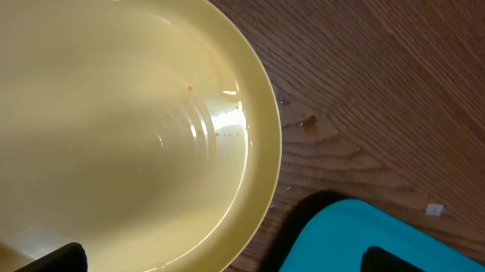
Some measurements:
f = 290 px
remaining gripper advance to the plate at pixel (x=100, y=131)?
Roughly 8.6 cm.
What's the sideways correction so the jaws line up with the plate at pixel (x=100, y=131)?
About 7.2 cm to the left.
